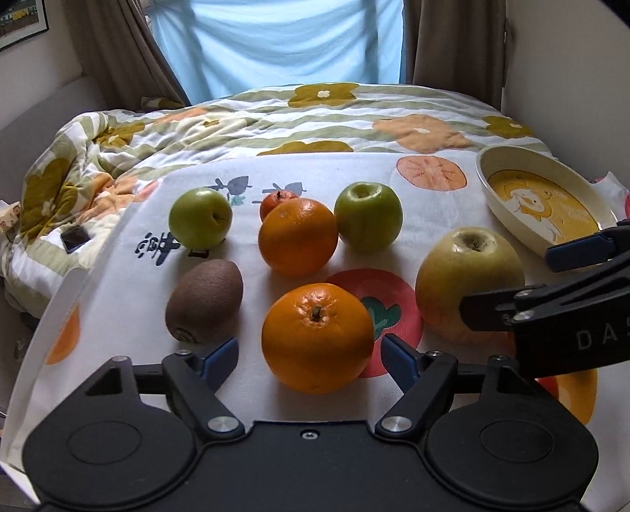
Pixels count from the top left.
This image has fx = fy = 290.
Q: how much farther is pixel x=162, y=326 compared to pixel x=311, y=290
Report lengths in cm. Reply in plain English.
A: Along the optical axis, pixel x=162, y=326 is offset behind pixel x=311, y=290 by 4.6 cm.
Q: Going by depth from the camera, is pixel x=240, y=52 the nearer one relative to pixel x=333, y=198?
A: No.
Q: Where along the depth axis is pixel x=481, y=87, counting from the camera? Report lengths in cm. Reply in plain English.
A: The distance between the lens and pixel x=481, y=87 is 108.0 cm.
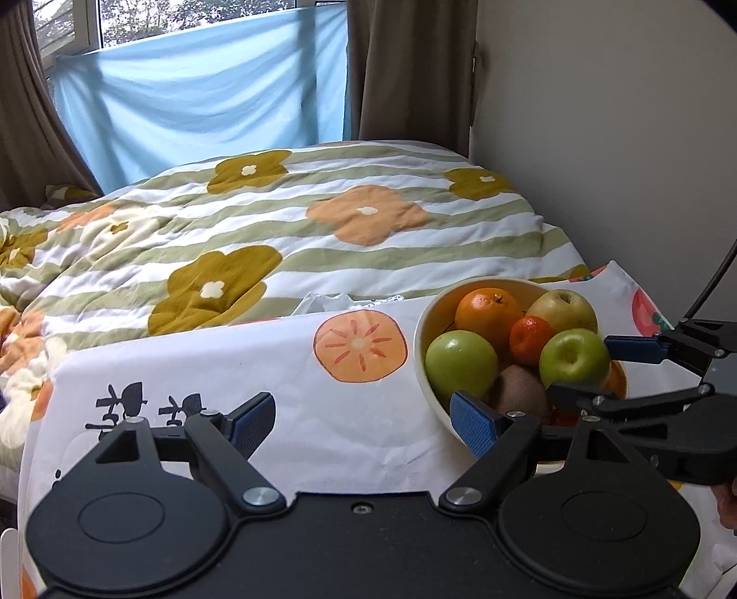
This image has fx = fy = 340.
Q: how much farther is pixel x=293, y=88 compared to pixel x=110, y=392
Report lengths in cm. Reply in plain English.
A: Along the optical axis, pixel x=293, y=88 is offset behind pixel x=110, y=392 by 93.2 cm.
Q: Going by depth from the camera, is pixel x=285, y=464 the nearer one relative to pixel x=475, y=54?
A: Yes.
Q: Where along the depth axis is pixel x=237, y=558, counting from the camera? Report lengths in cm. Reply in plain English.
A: The distance between the lens and pixel x=237, y=558 is 4.4 cm.
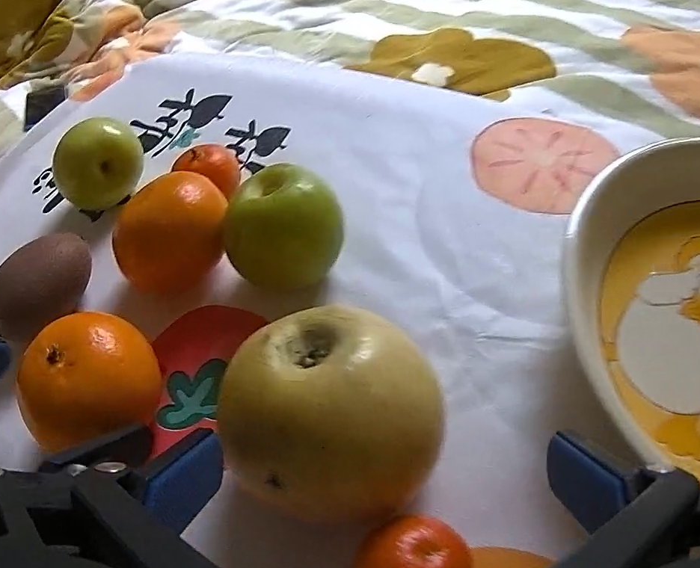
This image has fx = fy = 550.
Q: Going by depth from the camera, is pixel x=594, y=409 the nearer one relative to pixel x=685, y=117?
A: Yes.
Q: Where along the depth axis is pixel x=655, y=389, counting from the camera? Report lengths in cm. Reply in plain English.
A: The distance between the lens and pixel x=655, y=389 is 18.7 cm.
